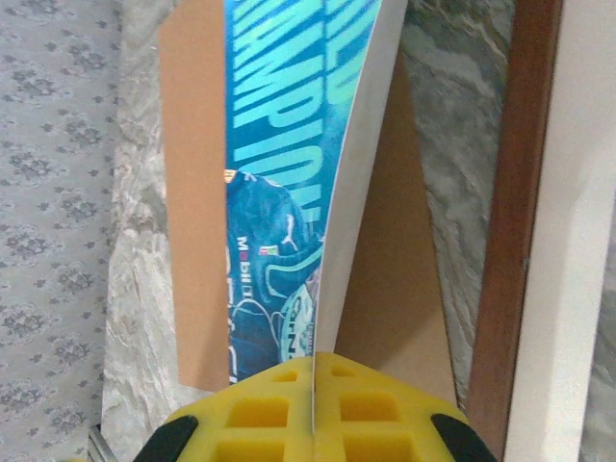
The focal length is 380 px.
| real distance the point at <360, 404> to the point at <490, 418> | 13.3 cm. |
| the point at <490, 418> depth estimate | 17.0 cm. |
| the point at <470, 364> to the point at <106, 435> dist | 59.8 cm. |
